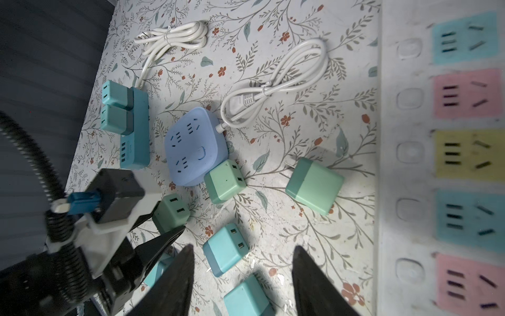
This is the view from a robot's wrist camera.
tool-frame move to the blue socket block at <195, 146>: Left: 6.7 cm, down: 2.0 cm and forward: 17.5 cm
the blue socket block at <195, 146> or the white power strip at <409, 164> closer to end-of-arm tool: The white power strip
